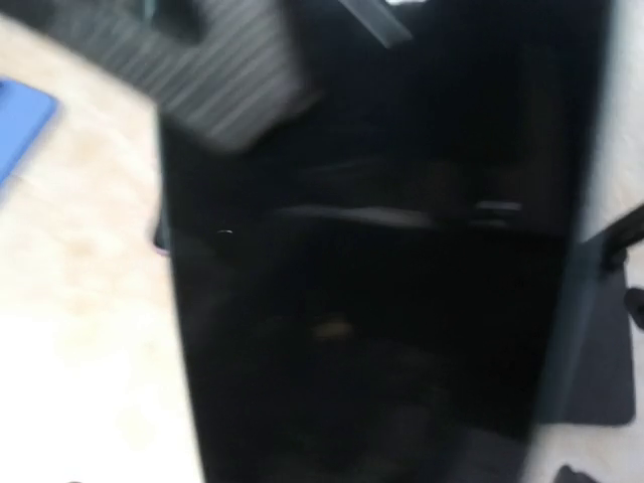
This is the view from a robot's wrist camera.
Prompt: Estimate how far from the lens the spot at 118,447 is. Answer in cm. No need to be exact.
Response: 26 cm.

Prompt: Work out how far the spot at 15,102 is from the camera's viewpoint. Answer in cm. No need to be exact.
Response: 32 cm.

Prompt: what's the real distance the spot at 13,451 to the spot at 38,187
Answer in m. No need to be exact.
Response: 0.16 m.

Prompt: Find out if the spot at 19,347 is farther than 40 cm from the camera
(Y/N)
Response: N.

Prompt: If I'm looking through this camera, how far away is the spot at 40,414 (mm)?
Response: 258 mm.

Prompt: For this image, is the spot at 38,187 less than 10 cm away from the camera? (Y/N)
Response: N.

